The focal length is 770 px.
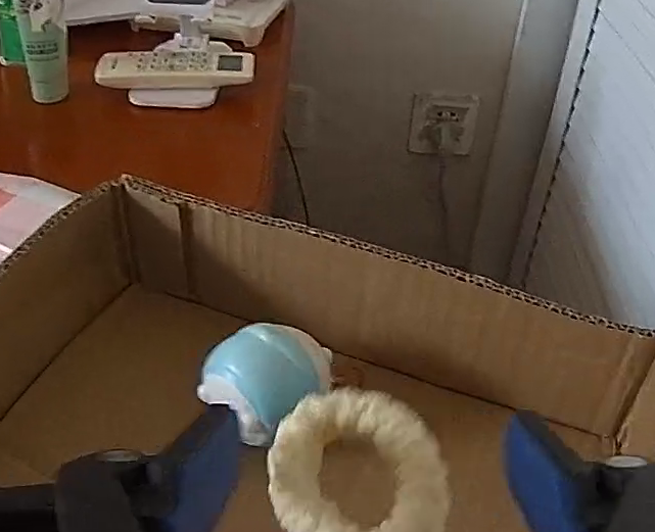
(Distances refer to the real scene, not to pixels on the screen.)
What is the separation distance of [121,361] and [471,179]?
75.0 centimetres

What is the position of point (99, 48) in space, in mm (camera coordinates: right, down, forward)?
(-220, -206, 686)

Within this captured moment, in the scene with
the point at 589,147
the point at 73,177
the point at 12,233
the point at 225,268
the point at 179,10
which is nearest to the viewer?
the point at 225,268

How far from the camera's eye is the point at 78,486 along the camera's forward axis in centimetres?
9.4

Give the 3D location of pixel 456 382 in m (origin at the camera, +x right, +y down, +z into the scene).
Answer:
(0.053, 0.049, 0.313)

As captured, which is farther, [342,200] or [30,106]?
[342,200]

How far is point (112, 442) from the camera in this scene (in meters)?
0.29

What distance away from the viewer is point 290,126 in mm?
951

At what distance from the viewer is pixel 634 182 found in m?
0.68

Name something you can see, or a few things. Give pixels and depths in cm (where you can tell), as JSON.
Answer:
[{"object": "cream fluffy scrunchie", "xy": [359, 499]}, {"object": "round blue-and-white plush toy", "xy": [265, 377], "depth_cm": 26.9}]

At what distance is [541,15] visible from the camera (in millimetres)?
830

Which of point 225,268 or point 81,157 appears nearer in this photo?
point 225,268

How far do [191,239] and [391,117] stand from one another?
658 mm

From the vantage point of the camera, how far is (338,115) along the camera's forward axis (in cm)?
94.4

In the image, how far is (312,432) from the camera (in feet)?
0.51

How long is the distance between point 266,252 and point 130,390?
82 mm

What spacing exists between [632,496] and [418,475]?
62mm

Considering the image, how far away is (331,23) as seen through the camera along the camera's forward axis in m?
0.86
